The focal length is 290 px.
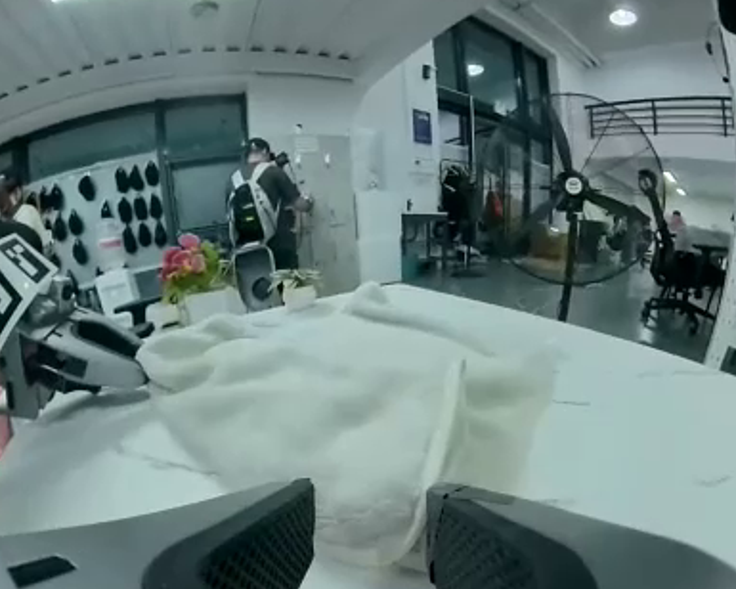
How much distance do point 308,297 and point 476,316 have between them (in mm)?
298

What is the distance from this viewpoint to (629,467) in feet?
0.408

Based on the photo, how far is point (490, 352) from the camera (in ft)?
0.950

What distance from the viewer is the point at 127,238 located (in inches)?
101.63

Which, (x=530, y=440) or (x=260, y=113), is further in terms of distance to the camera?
(x=260, y=113)

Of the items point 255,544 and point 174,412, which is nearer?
point 255,544

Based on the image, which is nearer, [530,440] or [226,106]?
[530,440]

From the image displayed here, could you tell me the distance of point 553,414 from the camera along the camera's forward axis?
0.628 feet

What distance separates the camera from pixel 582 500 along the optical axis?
0.112 meters

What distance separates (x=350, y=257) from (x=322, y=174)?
0.866 m

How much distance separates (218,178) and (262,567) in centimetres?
359.6

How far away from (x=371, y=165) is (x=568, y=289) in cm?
258.6

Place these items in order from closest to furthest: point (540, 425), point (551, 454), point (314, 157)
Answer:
point (551, 454)
point (540, 425)
point (314, 157)

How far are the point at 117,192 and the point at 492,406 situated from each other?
375.1cm

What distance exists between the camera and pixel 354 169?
302.3cm

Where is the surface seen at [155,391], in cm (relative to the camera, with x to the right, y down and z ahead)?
(-20.5, 8.5, 23.0)

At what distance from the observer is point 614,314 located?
5.982 feet

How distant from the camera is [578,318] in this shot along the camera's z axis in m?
1.800

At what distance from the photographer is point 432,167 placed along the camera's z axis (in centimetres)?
378.7

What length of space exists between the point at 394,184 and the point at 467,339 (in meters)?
3.356

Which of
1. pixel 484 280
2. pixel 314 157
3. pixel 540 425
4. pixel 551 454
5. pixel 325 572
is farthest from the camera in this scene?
pixel 484 280

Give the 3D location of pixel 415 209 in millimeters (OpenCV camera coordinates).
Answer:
(612, -1111, 3723)

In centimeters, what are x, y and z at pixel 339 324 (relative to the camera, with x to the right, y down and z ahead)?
(-4.2, 4.3, 42.1)
